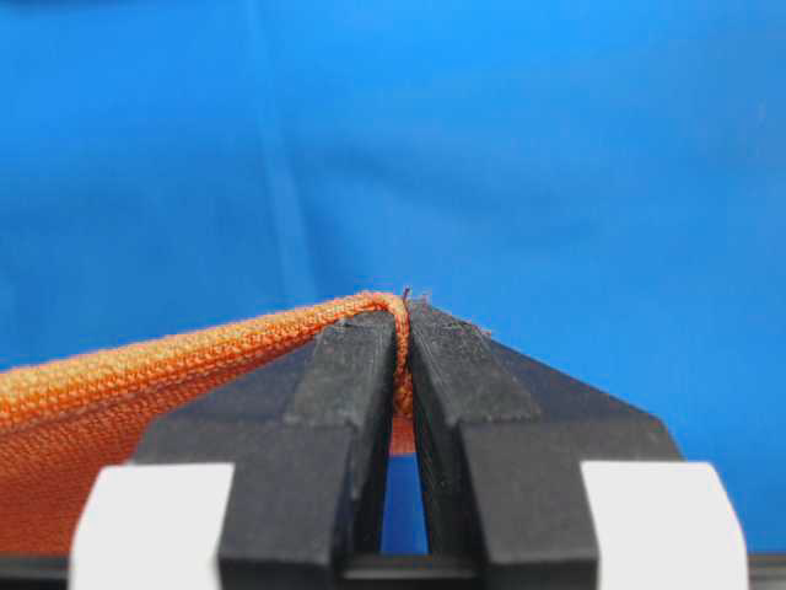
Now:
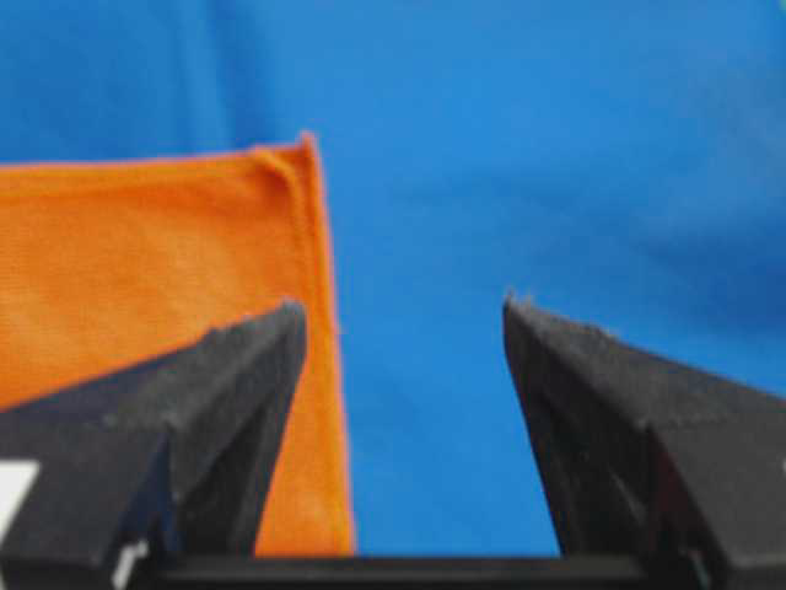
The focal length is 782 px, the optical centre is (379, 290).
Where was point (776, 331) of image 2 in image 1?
out of view
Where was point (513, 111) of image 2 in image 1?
[623, 374]
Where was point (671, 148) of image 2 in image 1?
out of view
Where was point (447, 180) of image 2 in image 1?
hidden
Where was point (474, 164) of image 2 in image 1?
hidden
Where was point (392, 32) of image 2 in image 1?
[475, 293]
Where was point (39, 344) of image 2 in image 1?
out of view
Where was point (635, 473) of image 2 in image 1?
on the gripper
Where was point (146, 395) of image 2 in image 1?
on the gripper
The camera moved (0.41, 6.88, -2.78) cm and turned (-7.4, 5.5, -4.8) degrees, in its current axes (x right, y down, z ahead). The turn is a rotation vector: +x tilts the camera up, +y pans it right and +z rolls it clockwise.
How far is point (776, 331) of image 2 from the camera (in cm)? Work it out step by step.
Same point in image 1: out of view, so can't triangulate
Estimated depth ≈ 28.3 cm
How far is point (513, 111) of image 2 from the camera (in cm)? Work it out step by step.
Same point in image 1: (623, 374)
Lens distortion: small
With the camera's turn undone = (623, 374) rotated by (7.4, -5.5, 4.8) degrees = (538, 288)
Shift in y = 288 − 111 = 177 px
Pixels from centre = 288 − 290 = -2 px
Depth = (focal length × move down − pixels from centre × move ahead) ÷ shift = (782 × 6.88 − (-2) × (-2.78)) ÷ 177 = (5380.16 − 5.56) ÷ 177 = 5374.6 ÷ 177 = 30.4 cm
